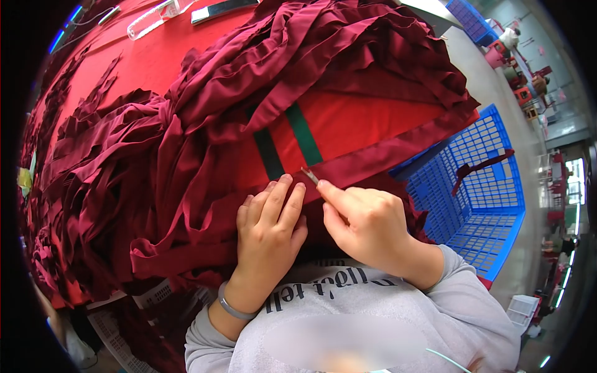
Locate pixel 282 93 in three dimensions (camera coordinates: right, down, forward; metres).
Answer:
(-0.039, -0.134, 0.237)

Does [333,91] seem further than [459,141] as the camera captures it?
No

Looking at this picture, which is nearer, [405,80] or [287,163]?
[287,163]

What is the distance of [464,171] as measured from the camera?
1102mm

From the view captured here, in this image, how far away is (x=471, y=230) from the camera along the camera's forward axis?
984 millimetres

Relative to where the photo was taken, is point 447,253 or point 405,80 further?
point 405,80

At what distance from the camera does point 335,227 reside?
0.674 feet

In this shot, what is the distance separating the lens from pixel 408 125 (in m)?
0.28

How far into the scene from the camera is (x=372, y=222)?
16.7 cm

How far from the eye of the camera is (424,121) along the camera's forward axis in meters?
0.29

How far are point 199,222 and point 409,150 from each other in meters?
0.32

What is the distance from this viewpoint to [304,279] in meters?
0.28

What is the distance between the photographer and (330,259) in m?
0.31

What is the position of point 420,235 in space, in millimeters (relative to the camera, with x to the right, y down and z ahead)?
(614, 250, 925)

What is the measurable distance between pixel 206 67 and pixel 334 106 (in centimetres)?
19.2

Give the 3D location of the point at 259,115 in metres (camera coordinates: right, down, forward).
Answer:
(-0.062, -0.091, 0.214)

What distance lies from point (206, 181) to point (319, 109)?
18.4cm

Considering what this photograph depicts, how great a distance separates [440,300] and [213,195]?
13.31 inches

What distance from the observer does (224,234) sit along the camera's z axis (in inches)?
8.84

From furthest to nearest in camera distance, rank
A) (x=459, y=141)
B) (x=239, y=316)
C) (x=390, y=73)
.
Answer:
(x=459, y=141)
(x=390, y=73)
(x=239, y=316)

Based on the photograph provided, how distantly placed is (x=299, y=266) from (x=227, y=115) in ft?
0.84

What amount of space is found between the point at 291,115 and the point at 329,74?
0.10 metres

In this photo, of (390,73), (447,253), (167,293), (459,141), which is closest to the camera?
(447,253)
